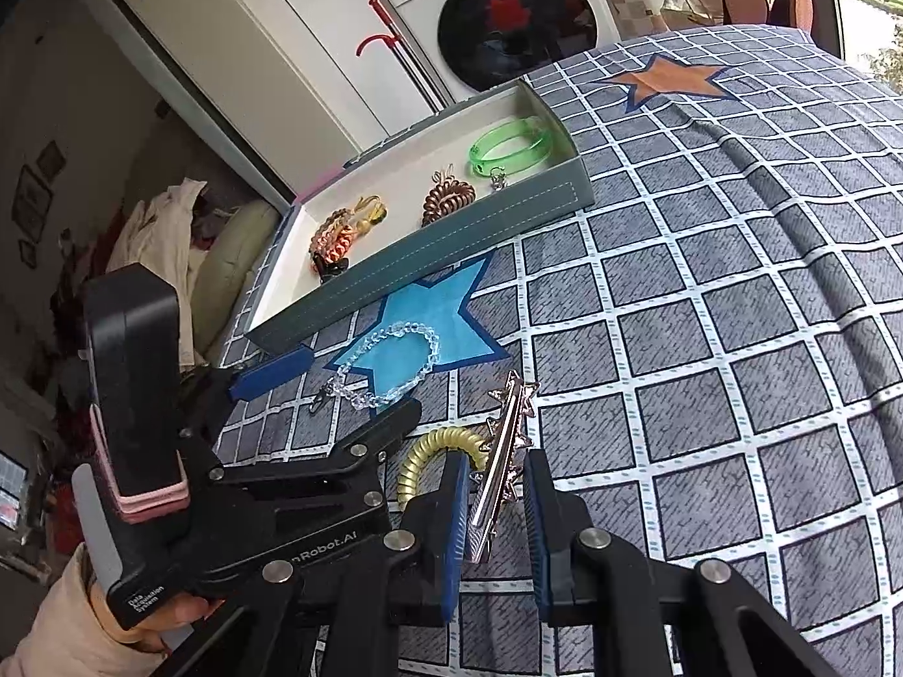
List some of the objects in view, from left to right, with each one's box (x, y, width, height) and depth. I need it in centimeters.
shallow rectangular box: [246, 80, 347, 274]; 26.7 cm
clear bead bracelet: [309, 322, 131, 93]; 24.2 cm
brown coil hair tie: [421, 164, 55, 63]; 29.1 cm
green bracelet: [469, 117, 83, 60]; 30.1 cm

